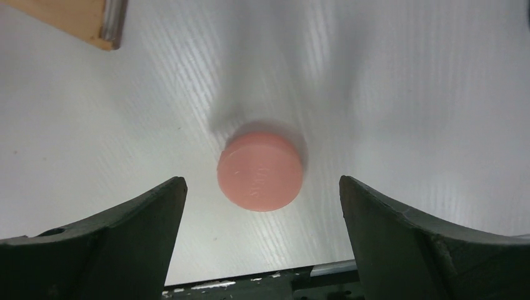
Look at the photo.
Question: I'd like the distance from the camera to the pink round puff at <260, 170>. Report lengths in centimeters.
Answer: 17.4 centimetres

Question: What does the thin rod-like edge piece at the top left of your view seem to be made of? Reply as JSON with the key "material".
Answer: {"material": "shiny metal, by its look"}

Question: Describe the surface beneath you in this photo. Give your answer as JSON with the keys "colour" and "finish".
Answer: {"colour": "light grey or white", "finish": "smooth, with soft reflections"}

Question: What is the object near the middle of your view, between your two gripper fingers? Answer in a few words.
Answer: A round pink puff or disc

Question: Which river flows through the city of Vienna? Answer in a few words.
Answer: The Danube

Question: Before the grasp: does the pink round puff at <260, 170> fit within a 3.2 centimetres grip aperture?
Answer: No

